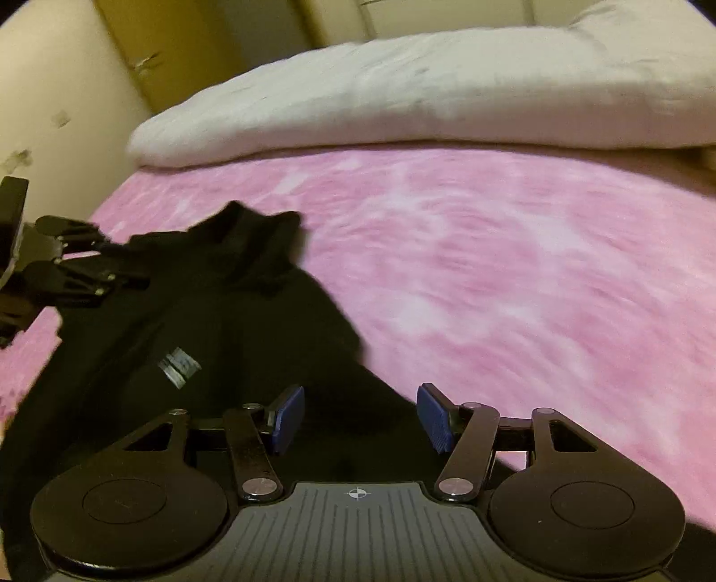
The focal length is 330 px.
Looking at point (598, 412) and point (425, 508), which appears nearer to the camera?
point (425, 508)

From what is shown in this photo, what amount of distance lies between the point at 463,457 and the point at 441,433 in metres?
0.03

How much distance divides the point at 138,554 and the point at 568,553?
68mm

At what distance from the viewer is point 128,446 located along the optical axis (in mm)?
64

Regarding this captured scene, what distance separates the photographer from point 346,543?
0.04 meters

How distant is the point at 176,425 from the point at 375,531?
62 mm

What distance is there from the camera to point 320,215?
381mm

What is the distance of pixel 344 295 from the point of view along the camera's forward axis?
291 millimetres

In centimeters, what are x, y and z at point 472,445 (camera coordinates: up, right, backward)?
(-3.3, 3.0, -7.2)

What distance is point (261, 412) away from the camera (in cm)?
9.7

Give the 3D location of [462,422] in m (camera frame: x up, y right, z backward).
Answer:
(-0.033, 0.034, -0.091)

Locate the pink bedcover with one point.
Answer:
[515, 278]

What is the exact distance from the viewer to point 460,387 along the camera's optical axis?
0.685 feet

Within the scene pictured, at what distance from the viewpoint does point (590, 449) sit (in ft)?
0.21

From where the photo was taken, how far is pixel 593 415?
6.45 inches

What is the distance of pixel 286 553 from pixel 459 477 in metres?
0.04
